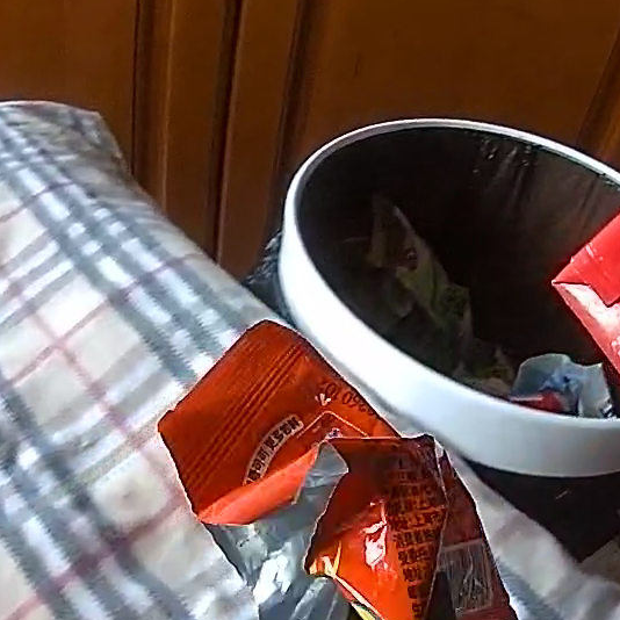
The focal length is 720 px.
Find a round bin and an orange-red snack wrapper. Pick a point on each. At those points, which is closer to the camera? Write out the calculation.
Round bin: pixel (499, 203), depth ≈ 38.6 cm
Orange-red snack wrapper: pixel (332, 512), depth ≈ 11.2 cm
Depths: 11.2 < 38.6
Closer: orange-red snack wrapper
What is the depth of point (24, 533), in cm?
19.2
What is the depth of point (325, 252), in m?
0.320
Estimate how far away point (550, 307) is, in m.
0.414
